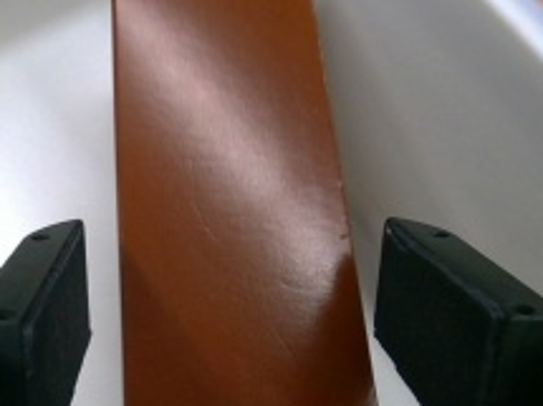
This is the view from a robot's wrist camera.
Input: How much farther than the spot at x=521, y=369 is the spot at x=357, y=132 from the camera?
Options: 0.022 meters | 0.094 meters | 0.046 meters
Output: 0.094 meters
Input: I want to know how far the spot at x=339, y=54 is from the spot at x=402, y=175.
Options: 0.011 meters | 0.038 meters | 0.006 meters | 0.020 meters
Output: 0.038 meters
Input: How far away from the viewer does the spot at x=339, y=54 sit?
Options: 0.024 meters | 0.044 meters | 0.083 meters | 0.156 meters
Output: 0.156 meters
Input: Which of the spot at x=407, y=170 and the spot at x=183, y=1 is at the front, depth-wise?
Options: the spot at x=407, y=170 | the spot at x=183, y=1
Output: the spot at x=183, y=1
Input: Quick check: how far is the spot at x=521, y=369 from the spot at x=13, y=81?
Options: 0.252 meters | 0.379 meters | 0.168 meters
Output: 0.168 meters
